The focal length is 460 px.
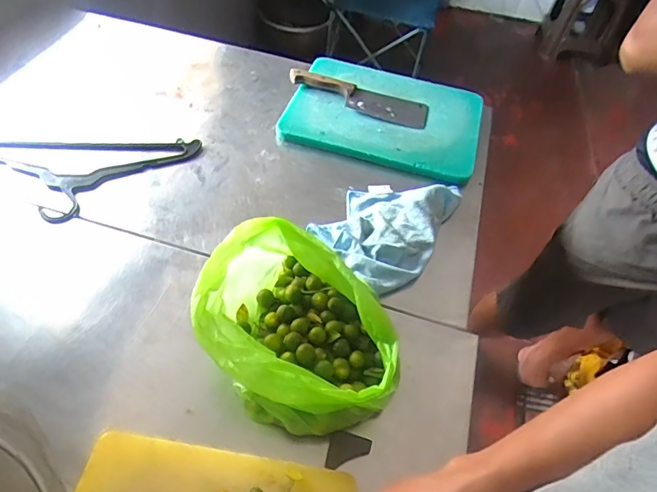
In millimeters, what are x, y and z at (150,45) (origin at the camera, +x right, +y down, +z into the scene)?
(-402, -454, 1034)

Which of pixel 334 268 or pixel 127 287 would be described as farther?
pixel 127 287

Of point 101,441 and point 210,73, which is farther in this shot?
point 210,73

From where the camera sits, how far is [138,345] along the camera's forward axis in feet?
2.01

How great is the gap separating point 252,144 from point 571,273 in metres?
0.67

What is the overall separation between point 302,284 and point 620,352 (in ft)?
3.19

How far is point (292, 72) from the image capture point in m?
0.97

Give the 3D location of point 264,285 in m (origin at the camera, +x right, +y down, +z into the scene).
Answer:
(-0.097, 0.060, 0.688)

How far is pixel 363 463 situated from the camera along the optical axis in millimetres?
562

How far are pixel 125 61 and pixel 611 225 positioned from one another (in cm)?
107.2

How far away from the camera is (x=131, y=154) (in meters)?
0.82

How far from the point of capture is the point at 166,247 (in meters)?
0.72

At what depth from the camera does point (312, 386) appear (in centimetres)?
51.2

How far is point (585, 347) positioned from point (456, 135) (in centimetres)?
77.4

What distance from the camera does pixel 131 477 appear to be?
0.49 meters

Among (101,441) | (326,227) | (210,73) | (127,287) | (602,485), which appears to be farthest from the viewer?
(210,73)

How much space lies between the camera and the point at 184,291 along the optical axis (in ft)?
2.23

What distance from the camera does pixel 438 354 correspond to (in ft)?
2.10

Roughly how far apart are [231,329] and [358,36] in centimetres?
194.8

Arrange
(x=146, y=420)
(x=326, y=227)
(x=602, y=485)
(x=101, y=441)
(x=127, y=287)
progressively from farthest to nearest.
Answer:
(x=326, y=227), (x=127, y=287), (x=146, y=420), (x=101, y=441), (x=602, y=485)

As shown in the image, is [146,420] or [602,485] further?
[146,420]

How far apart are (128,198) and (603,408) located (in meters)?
0.73

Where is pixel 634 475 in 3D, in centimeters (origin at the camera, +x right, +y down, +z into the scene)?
(15.8, 11.8, 23.6)
